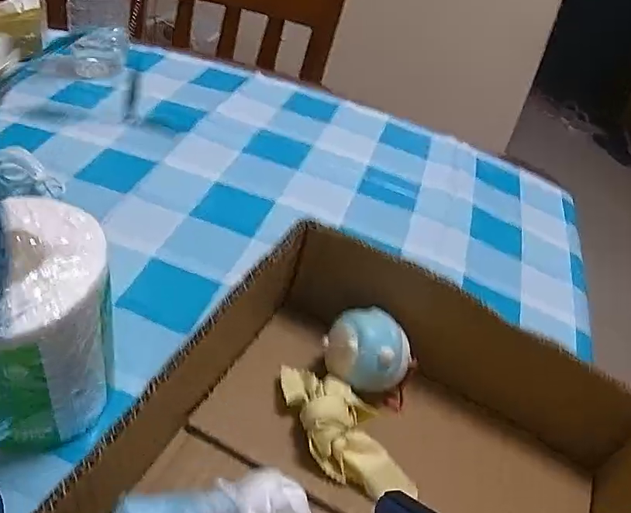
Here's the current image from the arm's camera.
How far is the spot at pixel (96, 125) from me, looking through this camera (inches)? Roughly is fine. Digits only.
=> 21
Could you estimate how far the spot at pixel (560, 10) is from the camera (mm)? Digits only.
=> 3297
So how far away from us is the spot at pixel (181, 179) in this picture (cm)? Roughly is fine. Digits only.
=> 49
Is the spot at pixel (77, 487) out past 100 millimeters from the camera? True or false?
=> True
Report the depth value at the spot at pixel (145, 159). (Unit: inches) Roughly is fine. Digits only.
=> 20
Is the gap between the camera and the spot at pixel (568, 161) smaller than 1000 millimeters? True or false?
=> False
